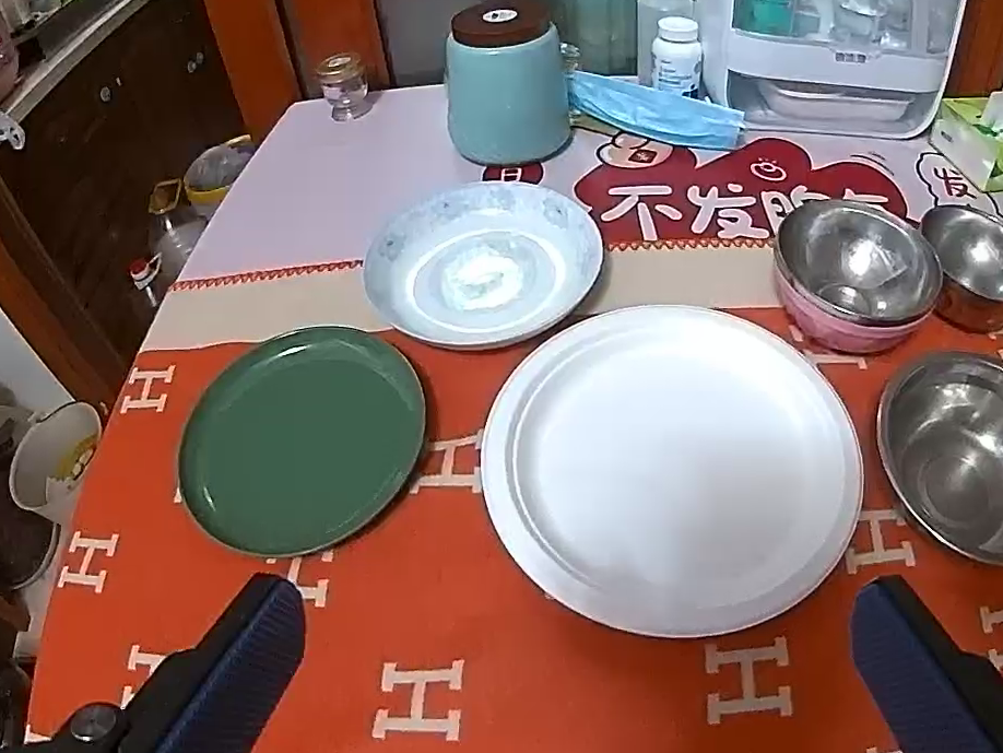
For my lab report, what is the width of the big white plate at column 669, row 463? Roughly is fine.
224 millimeters

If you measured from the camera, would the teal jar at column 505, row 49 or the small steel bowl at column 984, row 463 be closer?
The small steel bowl

